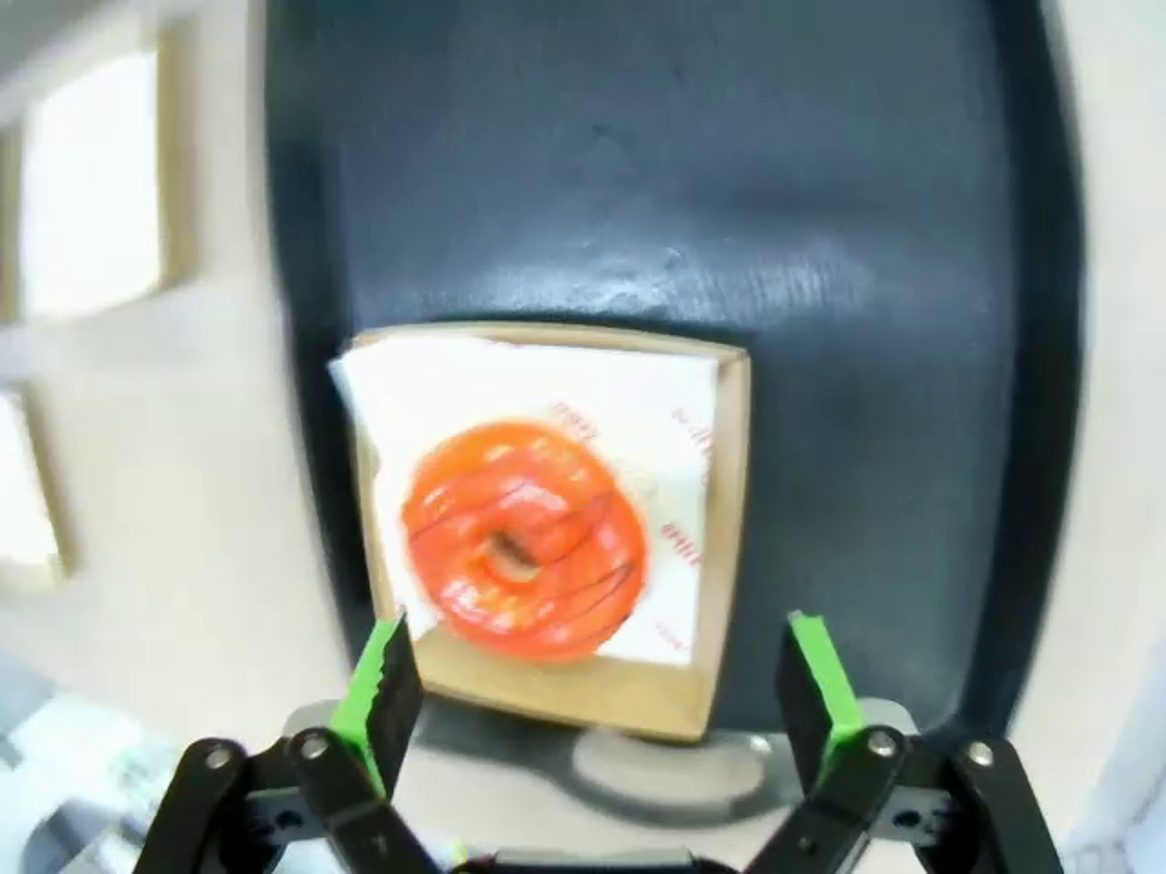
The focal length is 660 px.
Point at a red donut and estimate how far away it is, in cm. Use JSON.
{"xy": [525, 538], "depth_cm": 22.0}
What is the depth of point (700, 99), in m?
0.198
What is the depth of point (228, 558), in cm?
31.8
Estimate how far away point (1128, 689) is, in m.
0.219
